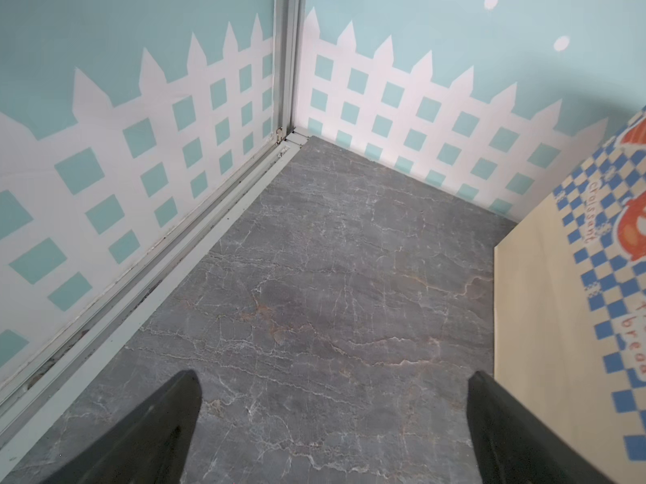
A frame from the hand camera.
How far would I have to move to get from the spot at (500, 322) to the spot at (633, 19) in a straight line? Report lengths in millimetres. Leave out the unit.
337
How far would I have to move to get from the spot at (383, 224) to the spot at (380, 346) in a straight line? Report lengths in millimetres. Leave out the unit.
159
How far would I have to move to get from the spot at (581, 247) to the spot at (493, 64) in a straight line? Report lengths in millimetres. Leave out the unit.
249
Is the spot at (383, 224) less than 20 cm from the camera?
no
